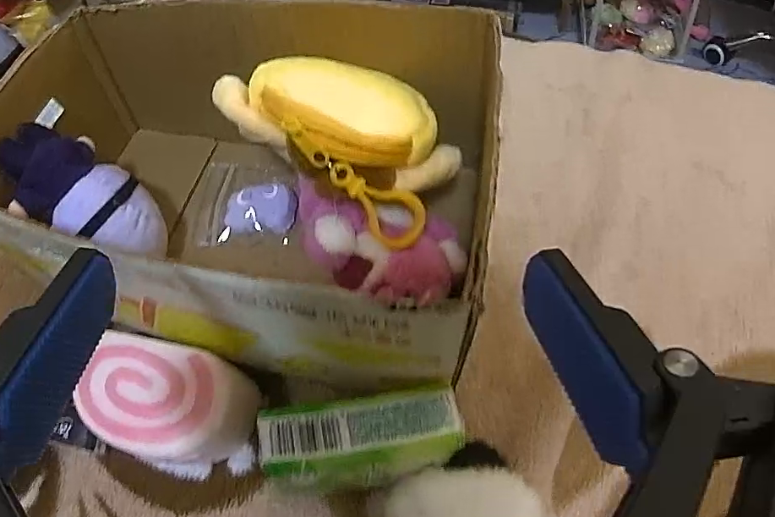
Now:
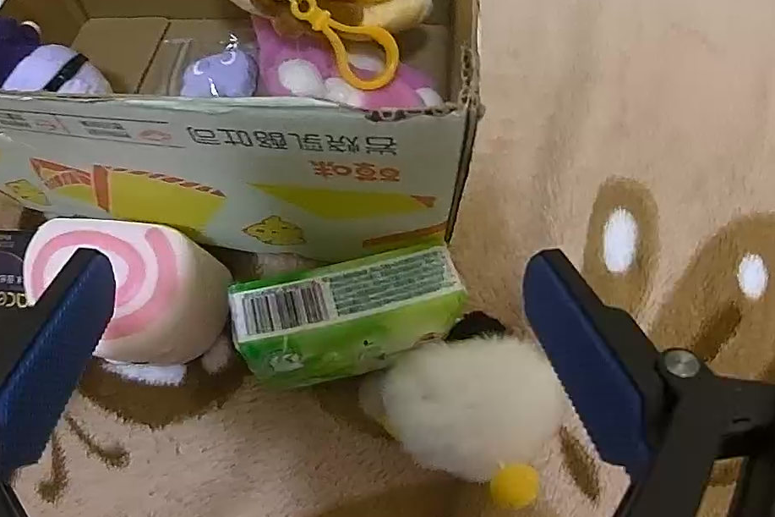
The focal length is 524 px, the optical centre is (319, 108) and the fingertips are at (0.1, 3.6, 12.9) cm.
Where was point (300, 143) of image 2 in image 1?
[329, 316]
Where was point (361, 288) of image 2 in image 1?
[374, 423]
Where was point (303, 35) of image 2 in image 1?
[340, 195]
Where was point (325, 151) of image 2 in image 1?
[350, 323]
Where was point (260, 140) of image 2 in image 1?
[295, 309]
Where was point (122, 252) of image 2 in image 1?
[165, 372]
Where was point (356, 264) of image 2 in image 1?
[371, 401]
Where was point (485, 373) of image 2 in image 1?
[474, 500]
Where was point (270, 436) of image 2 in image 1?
out of view
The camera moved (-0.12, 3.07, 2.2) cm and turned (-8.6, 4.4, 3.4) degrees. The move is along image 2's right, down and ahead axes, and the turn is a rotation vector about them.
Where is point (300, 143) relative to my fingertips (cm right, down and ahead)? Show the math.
Match in image 1: (329, 316)
Lens distortion: too large to triangulate
Estimated depth: about 13.4 cm
Right of the camera = (x - centre x) * depth / focal length = (300 - 319) * 13.4 / 524 = -0.5 cm
Down from the camera = (y - centre y) * depth / focal length = (143 - 108) * 13.4 / 524 = 0.9 cm
Offset = (right, down, depth) - fingertips = (-0.5, 0.9, 13.4) - (0.1, 3.6, 12.9) = (-0.6, -2.7, 0.5) cm
Would the fingertips close on that exact spot? no
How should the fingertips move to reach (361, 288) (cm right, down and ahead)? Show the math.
Match in image 1: (374, 423)
Lens distortion: too large to triangulate
Estimated depth: about 16.0 cm
Right of the camera: about 1.3 cm
Down from the camera: about 5.7 cm
Offset = (right, down, depth) - fingertips = (1.3, 5.7, 16.0) - (0.1, 3.6, 12.9) = (1.2, 2.1, 3.1) cm
Would the fingertips close on that exact spot? no
